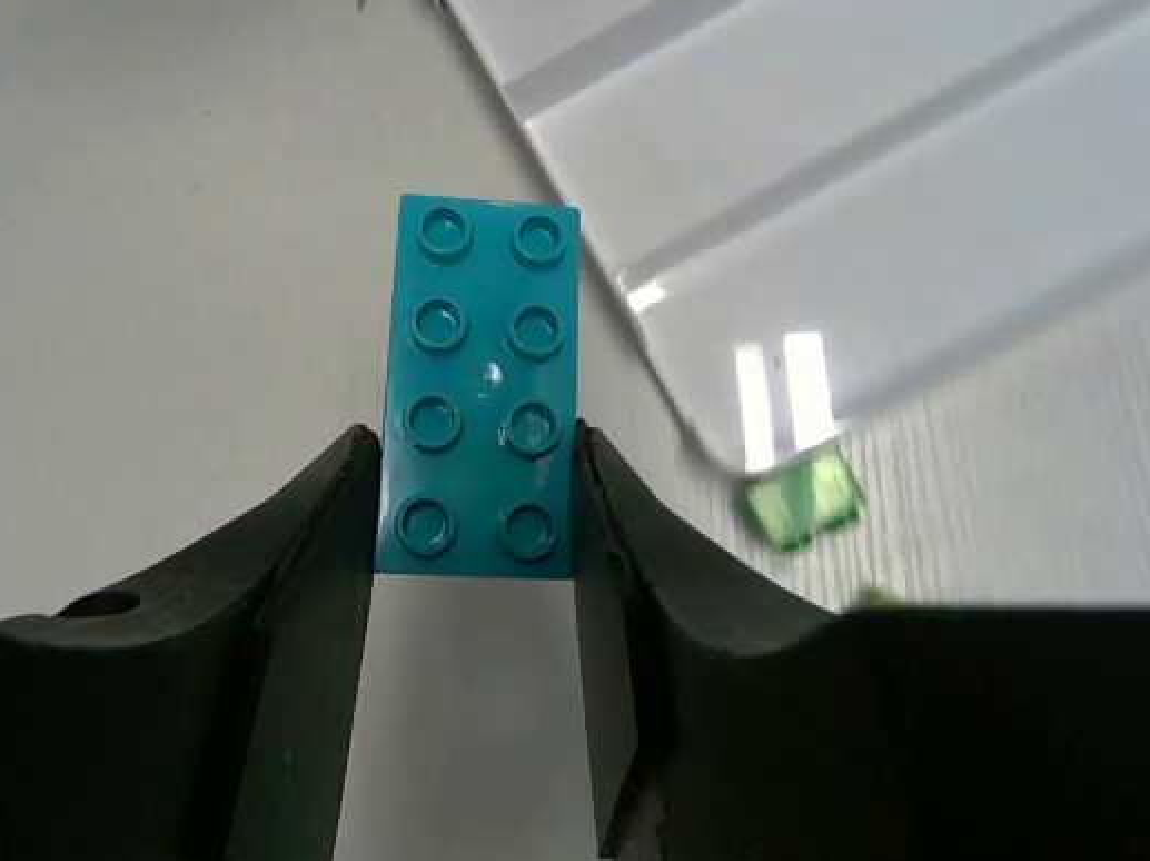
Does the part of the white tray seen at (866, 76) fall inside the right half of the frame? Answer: yes
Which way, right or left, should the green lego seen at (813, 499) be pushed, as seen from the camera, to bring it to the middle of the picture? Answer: left
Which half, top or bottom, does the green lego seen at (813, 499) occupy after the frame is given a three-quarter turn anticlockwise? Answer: bottom
